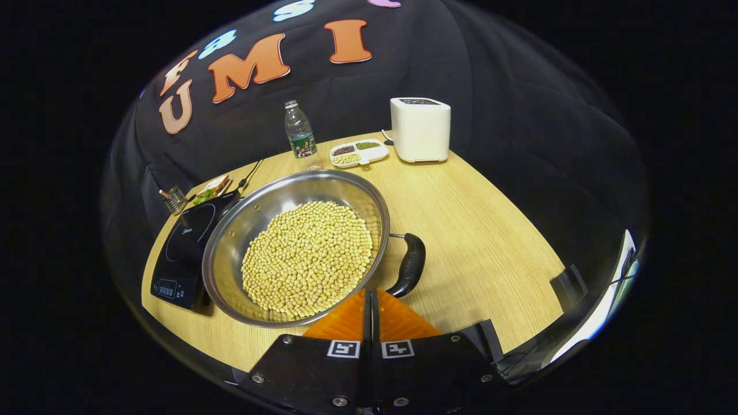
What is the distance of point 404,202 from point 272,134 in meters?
0.647

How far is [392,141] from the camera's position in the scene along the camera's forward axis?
0.552 metres

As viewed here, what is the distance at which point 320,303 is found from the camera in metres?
0.194

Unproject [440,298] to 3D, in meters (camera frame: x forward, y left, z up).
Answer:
(0.189, -0.085, -0.118)

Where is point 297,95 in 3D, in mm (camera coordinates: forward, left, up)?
(542, 283, 517)

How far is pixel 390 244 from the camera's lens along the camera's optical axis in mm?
266

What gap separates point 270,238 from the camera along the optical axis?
0.277 metres

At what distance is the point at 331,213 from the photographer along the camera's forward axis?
30.5 centimetres

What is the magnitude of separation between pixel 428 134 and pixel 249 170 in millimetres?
631

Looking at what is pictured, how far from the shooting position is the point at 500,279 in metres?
0.189

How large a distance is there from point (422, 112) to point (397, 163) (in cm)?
16.2

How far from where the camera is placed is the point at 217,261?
0.662 feet

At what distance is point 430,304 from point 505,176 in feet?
2.638

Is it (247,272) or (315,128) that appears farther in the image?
(315,128)

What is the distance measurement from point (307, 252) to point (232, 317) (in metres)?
0.157

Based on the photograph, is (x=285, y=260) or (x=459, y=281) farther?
(x=285, y=260)

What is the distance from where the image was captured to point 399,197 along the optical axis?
0.347 meters

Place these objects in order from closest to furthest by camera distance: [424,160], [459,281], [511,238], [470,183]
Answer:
[459,281] → [511,238] → [470,183] → [424,160]

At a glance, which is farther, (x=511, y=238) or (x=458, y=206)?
(x=458, y=206)

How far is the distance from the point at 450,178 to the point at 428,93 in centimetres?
56.0

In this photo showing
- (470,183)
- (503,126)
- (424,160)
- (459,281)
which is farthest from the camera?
(503,126)

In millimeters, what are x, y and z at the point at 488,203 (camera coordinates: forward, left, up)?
(300, -227, 19)

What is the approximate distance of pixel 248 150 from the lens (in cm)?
63.6
